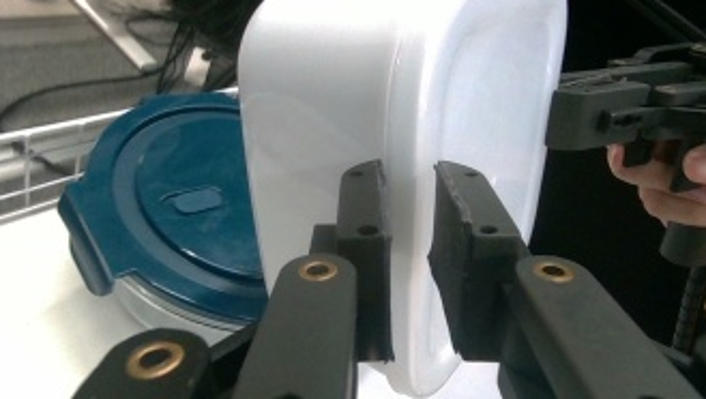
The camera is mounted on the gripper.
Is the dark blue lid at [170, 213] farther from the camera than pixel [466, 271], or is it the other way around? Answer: the dark blue lid at [170, 213]
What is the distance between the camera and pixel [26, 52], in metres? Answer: 1.359 metres
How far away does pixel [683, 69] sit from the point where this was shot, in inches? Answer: 8.4 inches
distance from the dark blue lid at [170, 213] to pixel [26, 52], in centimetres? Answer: 148.0 centimetres
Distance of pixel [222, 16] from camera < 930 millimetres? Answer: no
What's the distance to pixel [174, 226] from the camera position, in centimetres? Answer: 20.4 centimetres
